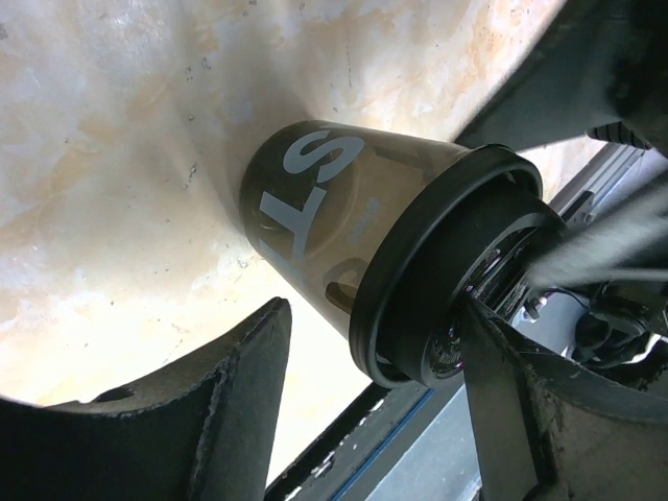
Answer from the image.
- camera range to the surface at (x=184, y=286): 197mm
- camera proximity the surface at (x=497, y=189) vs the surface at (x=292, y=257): The surface at (x=497, y=189)
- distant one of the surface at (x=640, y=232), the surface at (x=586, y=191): The surface at (x=586, y=191)
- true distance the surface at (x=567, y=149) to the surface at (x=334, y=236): 393mm
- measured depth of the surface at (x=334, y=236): 143mm
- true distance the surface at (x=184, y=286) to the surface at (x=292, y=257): 62mm
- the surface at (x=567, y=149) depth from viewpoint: 440mm
